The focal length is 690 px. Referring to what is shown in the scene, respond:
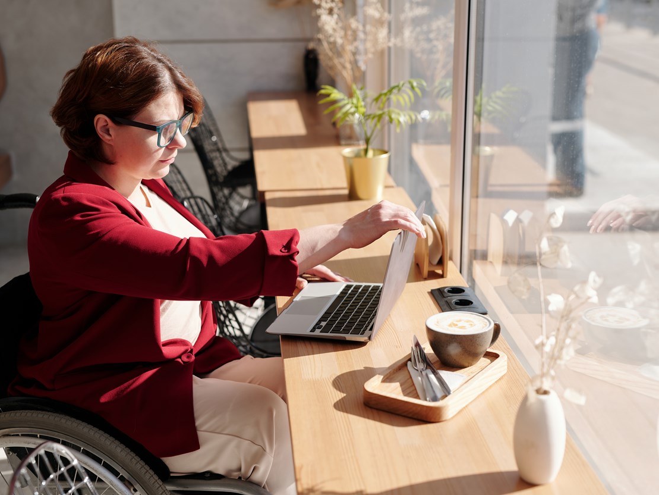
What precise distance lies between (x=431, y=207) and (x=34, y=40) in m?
3.54

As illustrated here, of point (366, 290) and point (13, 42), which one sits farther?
point (13, 42)

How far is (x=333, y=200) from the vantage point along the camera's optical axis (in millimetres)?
2490

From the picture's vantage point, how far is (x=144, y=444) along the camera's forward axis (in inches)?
55.2

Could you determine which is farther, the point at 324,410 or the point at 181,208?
the point at 181,208

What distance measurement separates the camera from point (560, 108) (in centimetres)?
130

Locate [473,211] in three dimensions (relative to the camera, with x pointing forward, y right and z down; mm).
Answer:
(1900, 399, -100)

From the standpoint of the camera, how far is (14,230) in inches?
196

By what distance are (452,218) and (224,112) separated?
3.16 m

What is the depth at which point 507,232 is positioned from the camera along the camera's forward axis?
1644 millimetres

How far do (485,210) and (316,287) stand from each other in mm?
490

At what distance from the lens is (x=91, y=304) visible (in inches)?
55.7

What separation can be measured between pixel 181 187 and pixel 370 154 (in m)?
0.72

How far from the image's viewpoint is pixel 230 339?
2074 millimetres

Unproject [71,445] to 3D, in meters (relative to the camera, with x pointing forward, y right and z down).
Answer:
(1.34, -0.51, 0.39)

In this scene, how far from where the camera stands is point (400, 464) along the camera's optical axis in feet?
3.43

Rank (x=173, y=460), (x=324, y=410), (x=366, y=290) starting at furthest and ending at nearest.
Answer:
(x=366, y=290), (x=173, y=460), (x=324, y=410)

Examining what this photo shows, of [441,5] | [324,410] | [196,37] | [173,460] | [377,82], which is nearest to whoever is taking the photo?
[324,410]

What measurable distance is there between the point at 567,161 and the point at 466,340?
15.0 inches

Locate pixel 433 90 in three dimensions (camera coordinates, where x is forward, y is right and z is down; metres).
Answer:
(2.42, 0.37, -0.55)

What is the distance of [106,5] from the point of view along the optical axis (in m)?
4.77

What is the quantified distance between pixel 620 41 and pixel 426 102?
153cm

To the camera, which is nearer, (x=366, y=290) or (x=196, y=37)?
(x=366, y=290)
